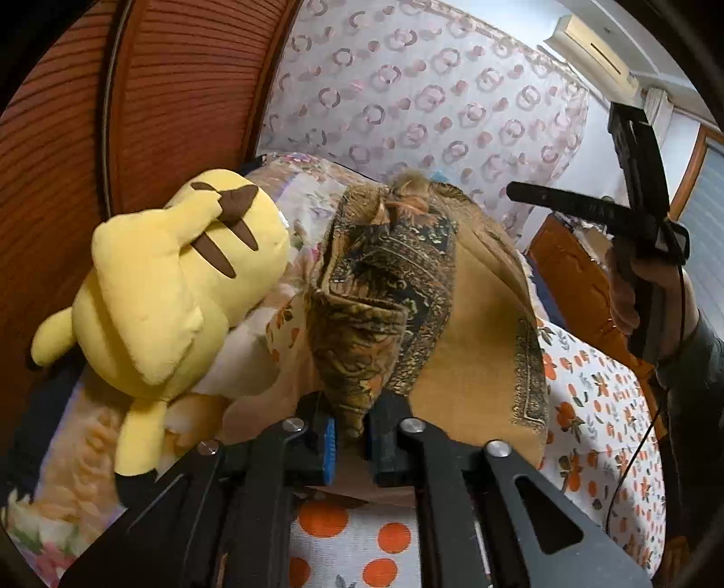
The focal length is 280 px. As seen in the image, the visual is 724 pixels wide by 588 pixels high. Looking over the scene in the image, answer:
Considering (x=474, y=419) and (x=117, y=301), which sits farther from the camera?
(x=117, y=301)

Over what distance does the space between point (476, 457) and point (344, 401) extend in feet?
0.146

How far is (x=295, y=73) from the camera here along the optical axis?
1302 millimetres

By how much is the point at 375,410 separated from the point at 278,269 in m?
0.388

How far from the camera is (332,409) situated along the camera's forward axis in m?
0.087

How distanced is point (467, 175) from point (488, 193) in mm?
204

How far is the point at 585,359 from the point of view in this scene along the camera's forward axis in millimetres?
276

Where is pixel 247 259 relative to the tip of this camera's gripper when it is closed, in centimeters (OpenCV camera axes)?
(-15.4, -10.2, 24.9)

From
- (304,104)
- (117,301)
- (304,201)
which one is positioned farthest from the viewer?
(304,104)

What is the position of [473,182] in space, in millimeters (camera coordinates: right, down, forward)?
(806, -834, 1649)

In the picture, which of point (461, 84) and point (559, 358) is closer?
point (559, 358)

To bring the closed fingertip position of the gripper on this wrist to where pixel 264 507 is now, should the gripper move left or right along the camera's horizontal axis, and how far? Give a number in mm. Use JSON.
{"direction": "left", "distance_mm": 19}

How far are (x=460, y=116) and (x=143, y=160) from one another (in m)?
1.728

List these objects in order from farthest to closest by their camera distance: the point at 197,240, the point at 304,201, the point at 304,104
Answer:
the point at 304,104
the point at 304,201
the point at 197,240

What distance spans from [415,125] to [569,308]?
1.490 metres

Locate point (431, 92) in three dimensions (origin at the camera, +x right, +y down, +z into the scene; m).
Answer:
(0.473, -1.312, 1.310)

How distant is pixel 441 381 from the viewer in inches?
4.89

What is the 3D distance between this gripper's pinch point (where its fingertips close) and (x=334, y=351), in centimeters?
5.3

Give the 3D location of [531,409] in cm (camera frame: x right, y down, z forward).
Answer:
(9.3, 5.4, 11.9)

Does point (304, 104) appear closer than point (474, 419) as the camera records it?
No

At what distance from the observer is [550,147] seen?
52.76 inches

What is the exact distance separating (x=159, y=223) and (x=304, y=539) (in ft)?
1.007

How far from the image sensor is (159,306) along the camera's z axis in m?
0.227

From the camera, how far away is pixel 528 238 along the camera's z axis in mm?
1843

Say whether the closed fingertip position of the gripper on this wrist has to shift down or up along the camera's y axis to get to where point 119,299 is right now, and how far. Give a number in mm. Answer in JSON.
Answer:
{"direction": "up", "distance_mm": 41}

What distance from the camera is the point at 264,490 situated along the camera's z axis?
0.051 meters

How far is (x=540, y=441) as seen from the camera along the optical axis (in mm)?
107
